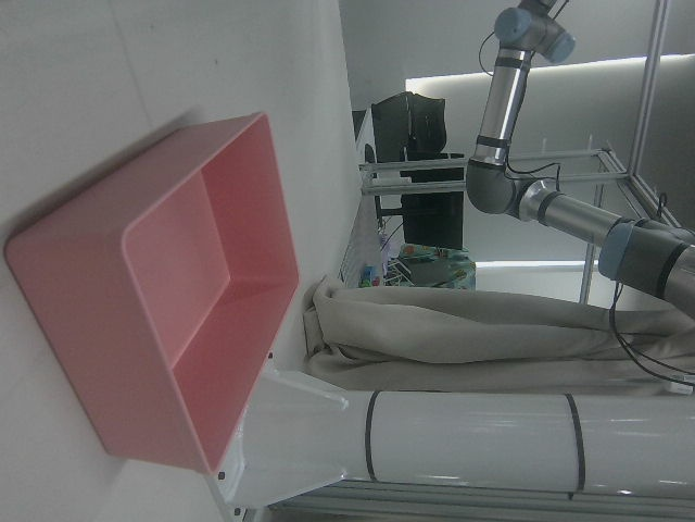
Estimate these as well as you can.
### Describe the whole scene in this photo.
The view is turned on its side and shows an open, empty pink bin on a pale surface. A grey robot arm with blue-grey joint caps reaches in from the right, with metal framing and a dark chair behind it. A white cylindrical column with dark bands and some draped beige fabric are also in view.

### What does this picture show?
It shows a sideways view of a robot workspace with an empty pink bin on a pale surface and a jointed robot arm nearby.

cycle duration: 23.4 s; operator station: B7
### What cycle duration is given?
23.4 s

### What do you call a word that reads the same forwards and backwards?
A palindrome

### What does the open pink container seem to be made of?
It seems to be made of plastic.

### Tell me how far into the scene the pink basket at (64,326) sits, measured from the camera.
36.7 cm.

